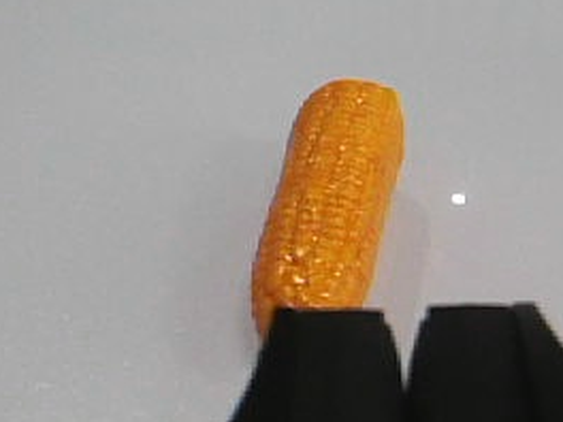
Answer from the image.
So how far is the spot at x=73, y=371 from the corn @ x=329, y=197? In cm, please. 9.8 cm.
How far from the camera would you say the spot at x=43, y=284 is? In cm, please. 38.4 cm.
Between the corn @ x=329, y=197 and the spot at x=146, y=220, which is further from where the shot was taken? The spot at x=146, y=220.
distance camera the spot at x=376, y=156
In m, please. 0.375 m.
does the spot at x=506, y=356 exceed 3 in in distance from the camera Yes.
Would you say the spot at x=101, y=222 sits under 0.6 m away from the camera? Yes.
